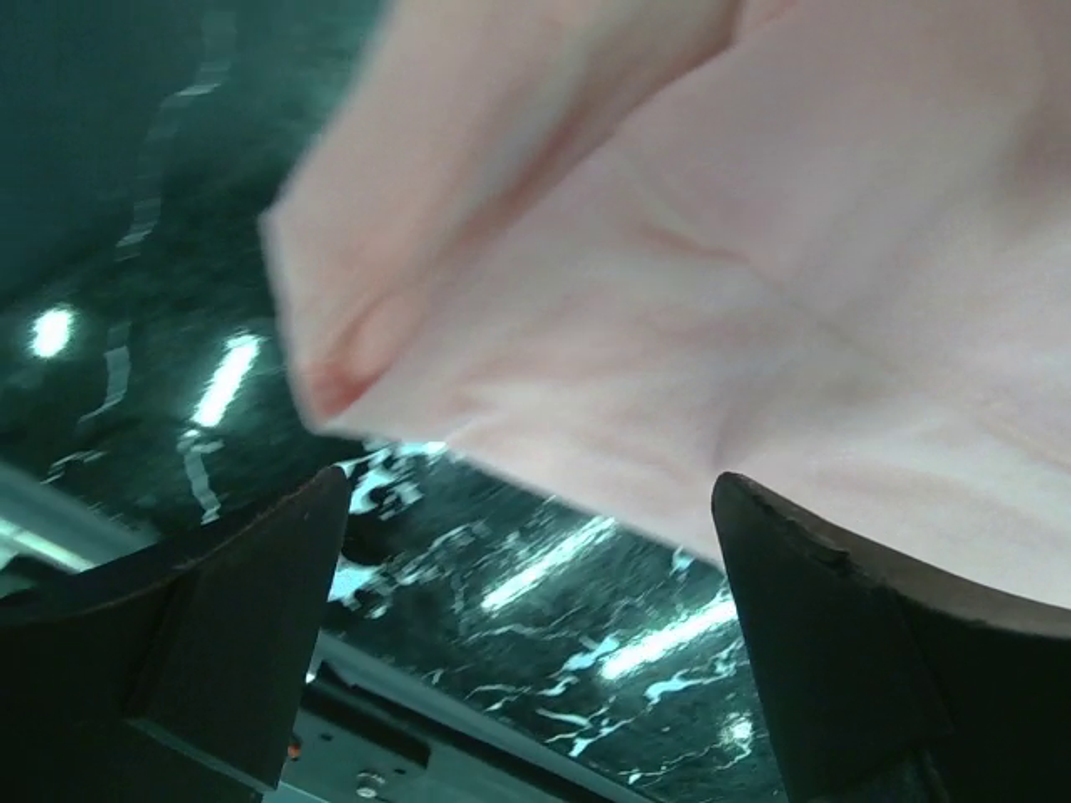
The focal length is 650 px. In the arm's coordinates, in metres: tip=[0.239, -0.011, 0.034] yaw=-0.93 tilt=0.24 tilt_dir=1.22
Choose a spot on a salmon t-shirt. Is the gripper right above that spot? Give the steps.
Salmon t-shirt: at (623, 250)
Spot straight below the gripper: (542, 432)
Error right in the image ≈ 0.015 m
Error up in the image ≈ 0.051 m
Image right, in the arm's axes = (cos(yaw), sin(yaw)) = (cos(-0.93), sin(-0.93)) = (0.598, -0.802)
Image up, in the arm's axes = (-sin(yaw), cos(yaw)) = (0.802, 0.598)
Move = error right * image right + error up * image up = 0.015 * (0.598, -0.802) + 0.051 * (0.802, 0.598) = (0.050, 0.018) m
Target = tip + move = (0.239, -0.011) + (0.050, 0.018) = (0.289, 0.007) m
Distance to move = sqrt(0.050^2 + 0.018^2) = 0.053 m
Lined up (within 0.02 m)? 0.053 >= 0.02, so no
